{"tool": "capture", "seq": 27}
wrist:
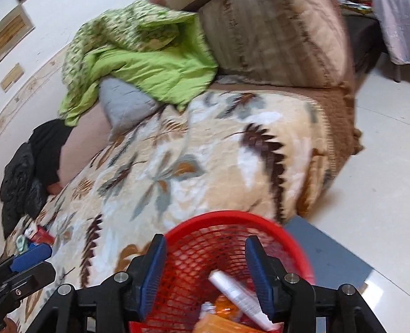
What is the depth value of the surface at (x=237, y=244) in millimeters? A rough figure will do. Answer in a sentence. The depth at the surface at (x=237, y=244) is 238 millimetres.
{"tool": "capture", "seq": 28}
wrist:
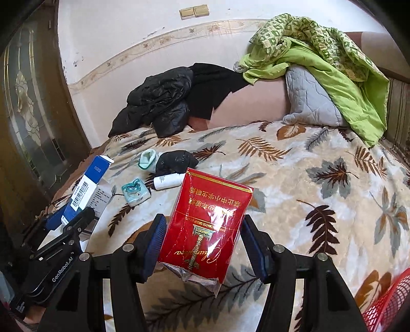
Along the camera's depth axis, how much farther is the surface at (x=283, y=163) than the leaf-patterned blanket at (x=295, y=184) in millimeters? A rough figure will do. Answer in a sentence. The range offset of the surface at (x=283, y=163) beyond the leaf-patterned blanket at (x=295, y=184) is 67 millimetres.
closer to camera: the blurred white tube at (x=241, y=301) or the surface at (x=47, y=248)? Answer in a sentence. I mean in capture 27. For the blurred white tube at (x=241, y=301) versus the surface at (x=47, y=248), closer to the camera is the surface at (x=47, y=248).
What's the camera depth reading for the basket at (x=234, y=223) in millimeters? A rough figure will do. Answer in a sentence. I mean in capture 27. The camera sees the basket at (x=234, y=223) at a depth of 226 millimetres.
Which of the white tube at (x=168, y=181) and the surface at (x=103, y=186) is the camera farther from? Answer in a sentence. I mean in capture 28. Between the surface at (x=103, y=186) and the white tube at (x=168, y=181), the one that lies farther from the camera is the white tube at (x=168, y=181).
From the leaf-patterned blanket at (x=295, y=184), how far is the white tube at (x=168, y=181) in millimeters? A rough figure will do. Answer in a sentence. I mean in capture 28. Going straight from the leaf-patterned blanket at (x=295, y=184) to the white tube at (x=168, y=181) covers 273 millimetres.
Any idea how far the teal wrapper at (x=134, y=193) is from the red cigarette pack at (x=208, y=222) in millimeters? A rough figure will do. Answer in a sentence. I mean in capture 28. The segment joining the teal wrapper at (x=134, y=193) and the red cigarette pack at (x=208, y=222) has a length of 275 millimetres.
